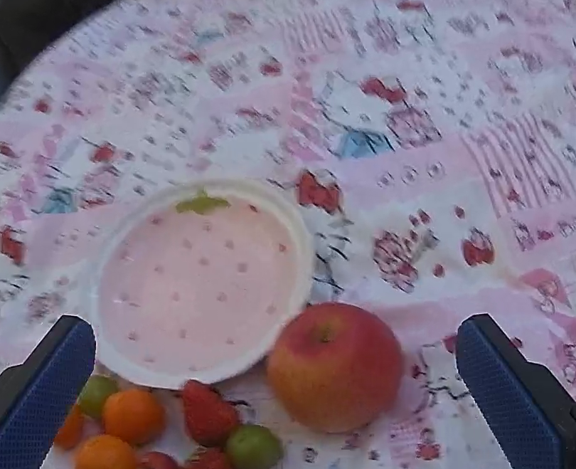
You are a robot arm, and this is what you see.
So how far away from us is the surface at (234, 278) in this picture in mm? Roughly 358 millimeters from the viewpoint.
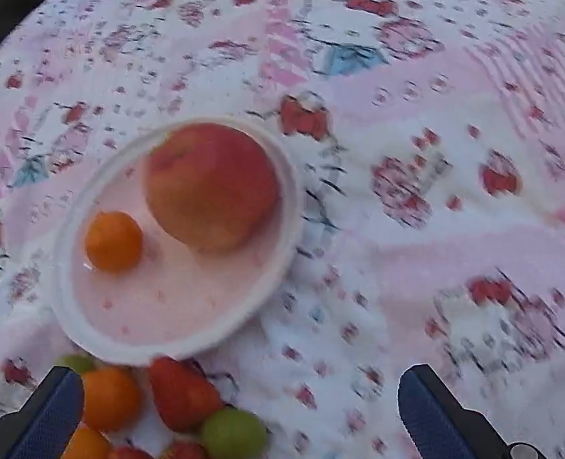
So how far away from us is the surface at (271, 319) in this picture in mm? Roughly 233 millimeters from the viewpoint.
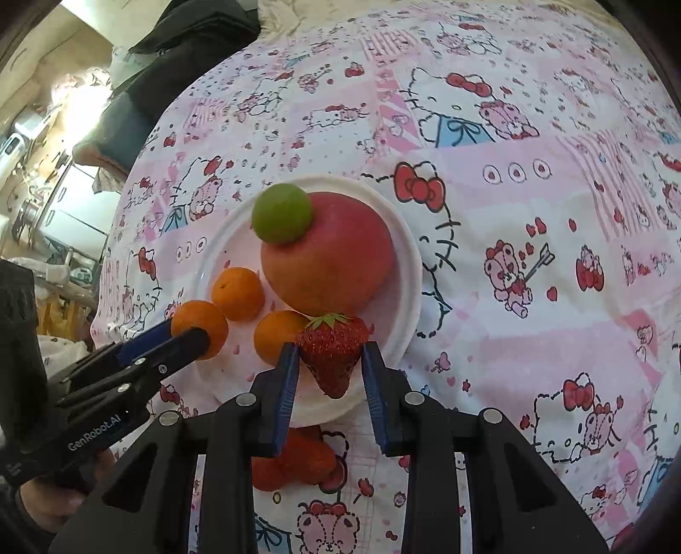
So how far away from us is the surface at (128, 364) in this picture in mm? Roughly 139 millimeters from the viewpoint.
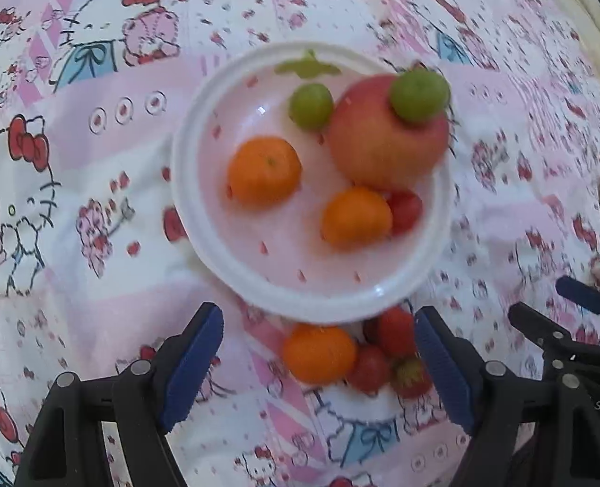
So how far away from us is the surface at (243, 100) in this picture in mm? Roughly 178 millimeters from the viewpoint.
